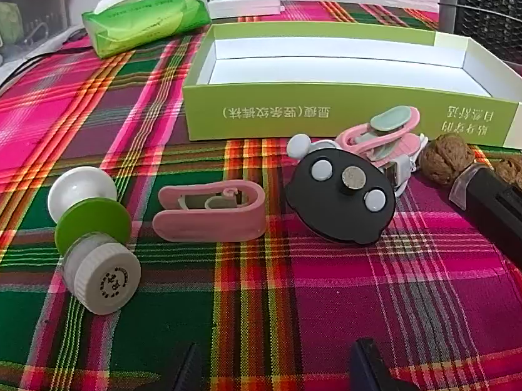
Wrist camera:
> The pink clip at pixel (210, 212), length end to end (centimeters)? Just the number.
4.3
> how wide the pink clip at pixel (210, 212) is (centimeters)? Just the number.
2.5
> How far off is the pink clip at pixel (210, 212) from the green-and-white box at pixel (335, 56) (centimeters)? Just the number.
23.7
